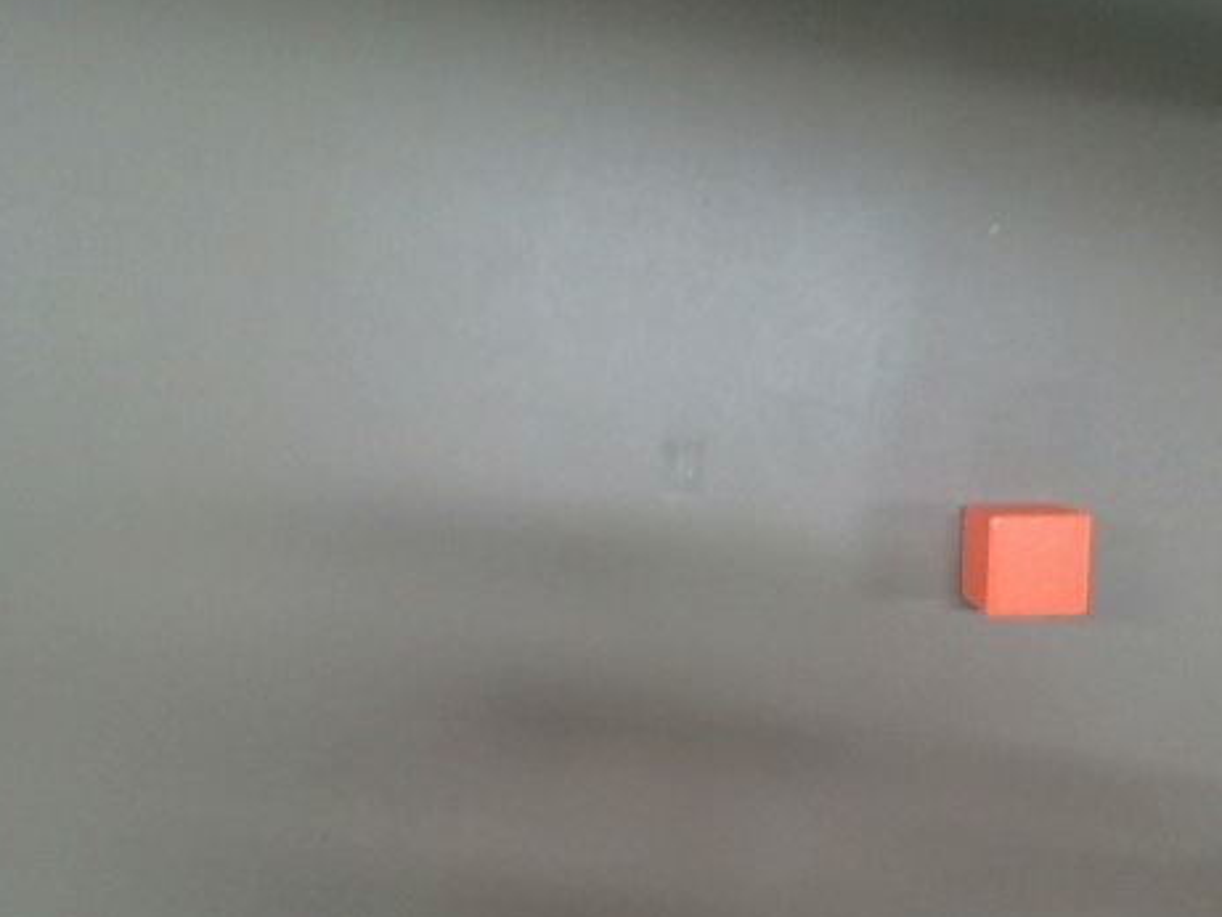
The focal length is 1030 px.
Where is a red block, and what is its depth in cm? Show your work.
Position in the image: (1024, 547)
Edges: (963, 560), (1088, 560)
Apparent span = 1088 - 963 = 125 px
Physical span ≈ 6.0 cm
Depth = focal length × physical span / apparent span = 1030 × 6.0 / 125 = 49.4 cm
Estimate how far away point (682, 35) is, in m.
0.495
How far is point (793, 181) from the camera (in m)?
0.509
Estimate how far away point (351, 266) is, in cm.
51.2
